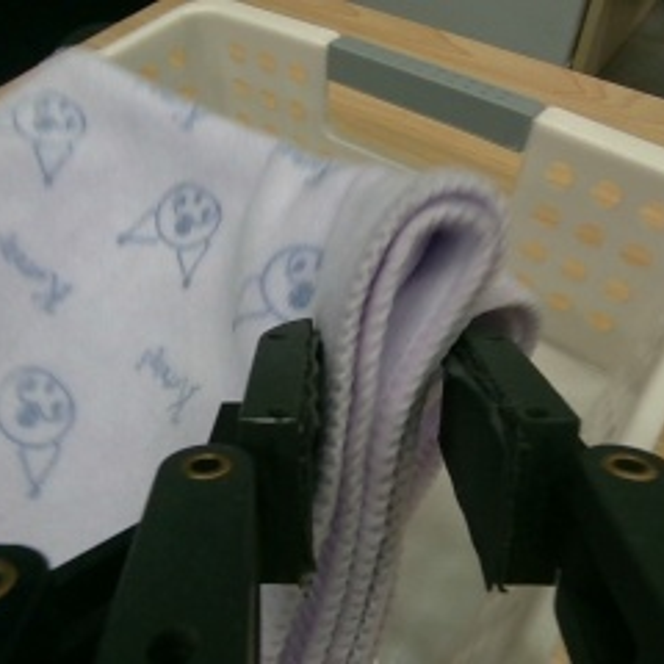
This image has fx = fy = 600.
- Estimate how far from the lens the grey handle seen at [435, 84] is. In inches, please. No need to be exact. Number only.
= 8
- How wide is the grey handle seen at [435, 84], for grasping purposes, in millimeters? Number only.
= 15
